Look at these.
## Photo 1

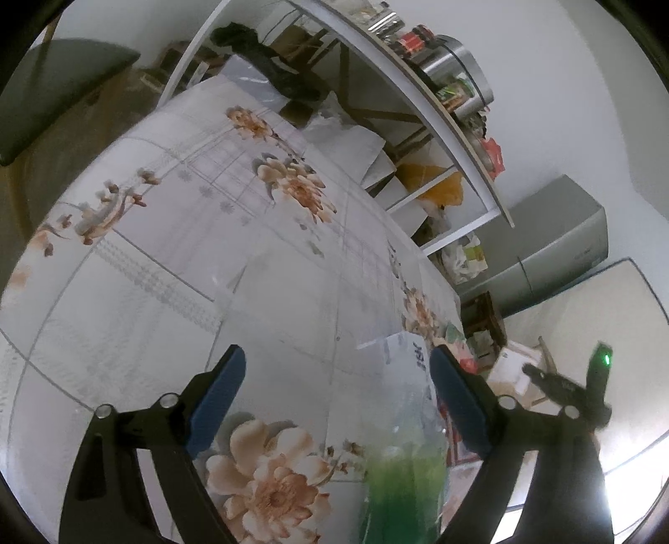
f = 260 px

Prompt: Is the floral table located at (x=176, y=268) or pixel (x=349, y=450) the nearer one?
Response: floral table located at (x=176, y=268)

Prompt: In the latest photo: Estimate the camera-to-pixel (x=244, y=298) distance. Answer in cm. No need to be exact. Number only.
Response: 18

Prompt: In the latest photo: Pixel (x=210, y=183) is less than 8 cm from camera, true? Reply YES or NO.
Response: NO.

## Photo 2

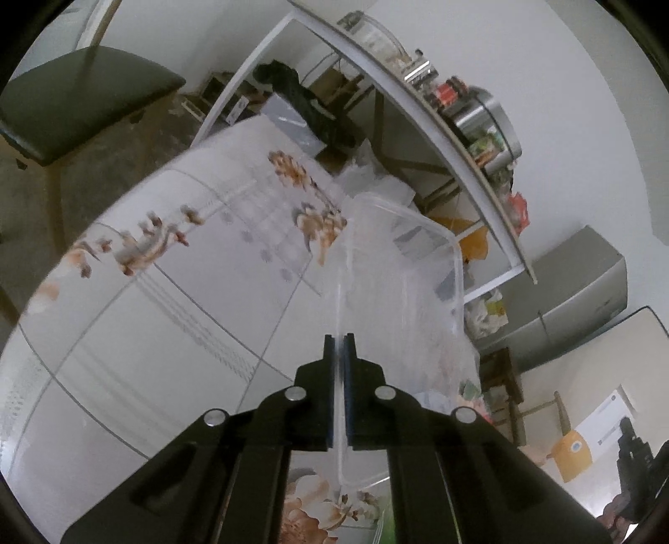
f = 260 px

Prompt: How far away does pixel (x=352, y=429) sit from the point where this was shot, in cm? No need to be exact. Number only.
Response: 7

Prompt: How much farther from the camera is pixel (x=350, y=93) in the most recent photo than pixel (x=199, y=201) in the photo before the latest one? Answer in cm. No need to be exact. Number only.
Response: 106

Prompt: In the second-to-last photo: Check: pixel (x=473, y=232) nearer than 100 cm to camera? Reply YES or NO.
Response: NO.

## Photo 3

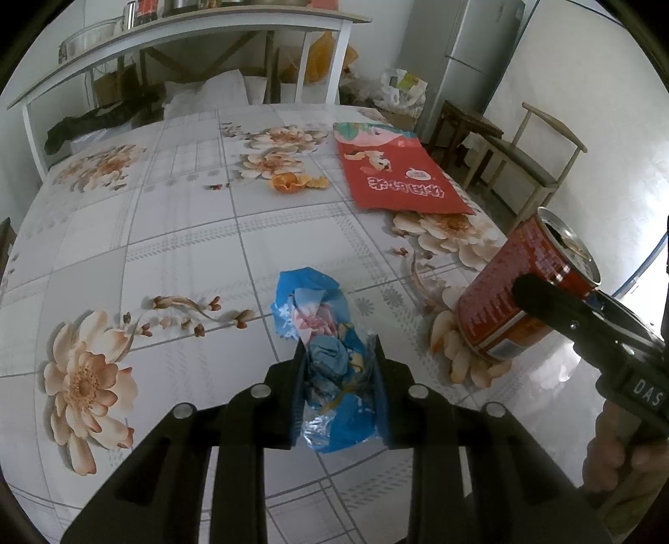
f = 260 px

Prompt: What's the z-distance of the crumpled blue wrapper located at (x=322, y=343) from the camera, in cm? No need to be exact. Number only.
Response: 10

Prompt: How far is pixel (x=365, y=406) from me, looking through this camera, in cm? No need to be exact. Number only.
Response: 9

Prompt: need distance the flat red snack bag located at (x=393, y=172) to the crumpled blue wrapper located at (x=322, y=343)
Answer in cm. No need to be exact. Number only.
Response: 25

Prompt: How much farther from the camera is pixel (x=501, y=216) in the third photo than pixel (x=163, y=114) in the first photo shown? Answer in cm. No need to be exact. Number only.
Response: 109

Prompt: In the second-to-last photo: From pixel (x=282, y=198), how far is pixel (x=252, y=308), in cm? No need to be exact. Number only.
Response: 16

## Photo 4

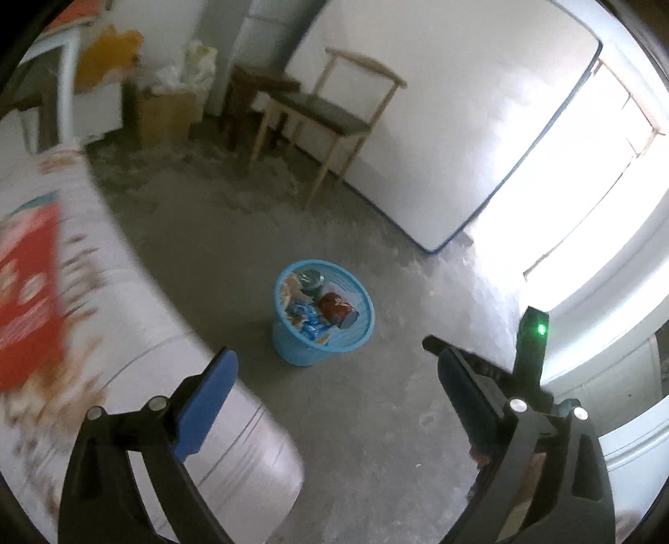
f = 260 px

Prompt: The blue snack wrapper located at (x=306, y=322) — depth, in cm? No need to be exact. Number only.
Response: 57

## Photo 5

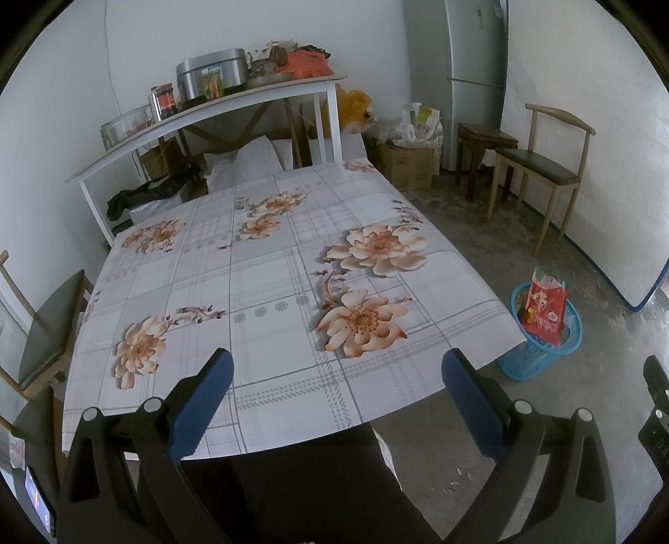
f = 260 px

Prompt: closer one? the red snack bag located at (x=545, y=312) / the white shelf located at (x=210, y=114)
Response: red snack bag

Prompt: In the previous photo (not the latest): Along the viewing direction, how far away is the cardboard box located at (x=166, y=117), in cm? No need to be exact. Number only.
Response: 87

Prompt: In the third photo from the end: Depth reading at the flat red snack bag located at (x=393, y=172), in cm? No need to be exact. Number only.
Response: 29

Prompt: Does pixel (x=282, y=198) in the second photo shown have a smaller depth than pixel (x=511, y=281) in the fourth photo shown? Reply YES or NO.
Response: YES.

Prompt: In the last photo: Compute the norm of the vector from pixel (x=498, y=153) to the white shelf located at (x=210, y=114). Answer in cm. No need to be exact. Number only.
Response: 127

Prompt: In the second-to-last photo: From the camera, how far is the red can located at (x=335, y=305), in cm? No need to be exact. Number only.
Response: 64

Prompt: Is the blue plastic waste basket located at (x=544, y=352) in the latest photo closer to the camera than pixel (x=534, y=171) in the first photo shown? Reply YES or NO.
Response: YES.

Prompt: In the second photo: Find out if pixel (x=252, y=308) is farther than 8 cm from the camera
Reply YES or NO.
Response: YES.

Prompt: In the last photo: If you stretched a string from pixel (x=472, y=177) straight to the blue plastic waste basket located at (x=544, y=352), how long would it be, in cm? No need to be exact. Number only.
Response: 118

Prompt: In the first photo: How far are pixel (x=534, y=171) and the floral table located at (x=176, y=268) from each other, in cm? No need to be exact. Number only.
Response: 248

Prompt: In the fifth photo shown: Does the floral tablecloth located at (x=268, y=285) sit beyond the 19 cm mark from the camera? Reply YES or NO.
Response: YES.

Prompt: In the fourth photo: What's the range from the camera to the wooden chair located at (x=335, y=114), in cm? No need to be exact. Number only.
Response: 94

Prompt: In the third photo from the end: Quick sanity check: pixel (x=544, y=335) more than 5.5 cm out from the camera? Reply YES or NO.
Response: YES.

